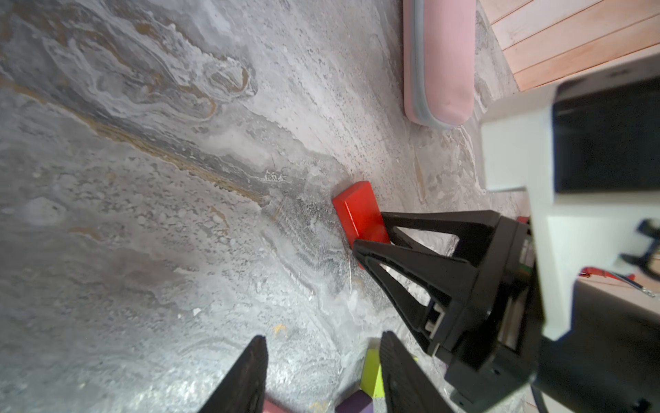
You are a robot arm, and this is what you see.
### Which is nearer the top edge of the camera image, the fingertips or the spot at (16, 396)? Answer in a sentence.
The fingertips are closer to the top edge than the spot at (16, 396).

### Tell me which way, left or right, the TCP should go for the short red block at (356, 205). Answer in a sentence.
Pretty sure it's right.

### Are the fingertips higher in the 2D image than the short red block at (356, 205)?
No.

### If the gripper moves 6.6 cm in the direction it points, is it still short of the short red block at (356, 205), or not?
Yes

